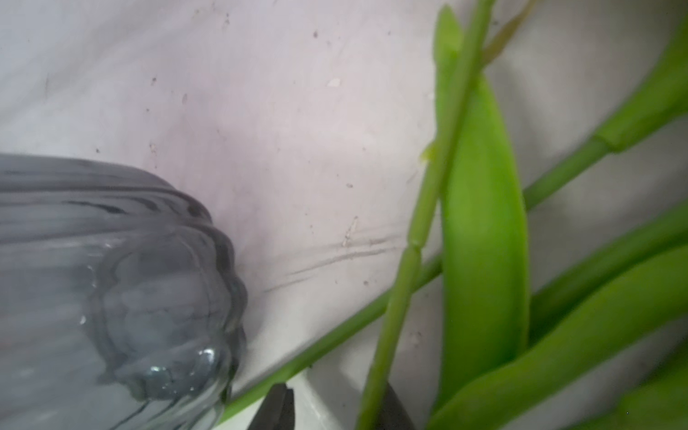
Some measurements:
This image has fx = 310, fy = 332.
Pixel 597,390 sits 0.081 m from the camera.
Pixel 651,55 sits 0.082 m from the camera.
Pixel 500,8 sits 0.093 m from the camera.
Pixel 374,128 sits 0.102 m from the camera.
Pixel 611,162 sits 0.083 m from the camera.
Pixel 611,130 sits 0.074 m from the camera.
